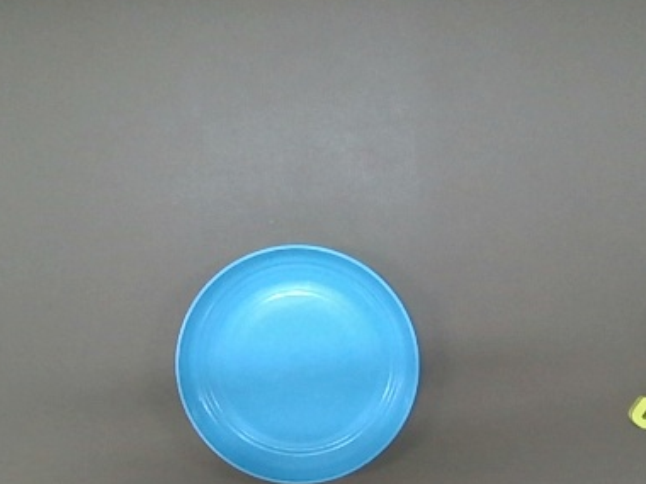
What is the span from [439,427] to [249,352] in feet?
0.571

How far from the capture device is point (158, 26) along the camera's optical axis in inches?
21.79

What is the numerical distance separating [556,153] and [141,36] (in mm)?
353

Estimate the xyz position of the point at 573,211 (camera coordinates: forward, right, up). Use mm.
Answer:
(553, 208, 24)

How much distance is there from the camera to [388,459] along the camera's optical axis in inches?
21.68

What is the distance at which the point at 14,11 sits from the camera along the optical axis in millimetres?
553

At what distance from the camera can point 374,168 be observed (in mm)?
553

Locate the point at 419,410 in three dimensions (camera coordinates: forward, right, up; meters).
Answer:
(0.551, 0.082, -0.143)

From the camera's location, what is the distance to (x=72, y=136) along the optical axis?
0.553 m

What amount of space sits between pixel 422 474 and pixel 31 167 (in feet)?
1.379

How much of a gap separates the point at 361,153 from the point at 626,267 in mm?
241

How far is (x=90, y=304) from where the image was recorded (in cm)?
55.2

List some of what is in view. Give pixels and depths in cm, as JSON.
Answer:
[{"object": "blue plate", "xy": [298, 364], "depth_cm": 54.7}]

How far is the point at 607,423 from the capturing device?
21.70 inches

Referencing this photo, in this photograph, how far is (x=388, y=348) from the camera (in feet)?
1.781
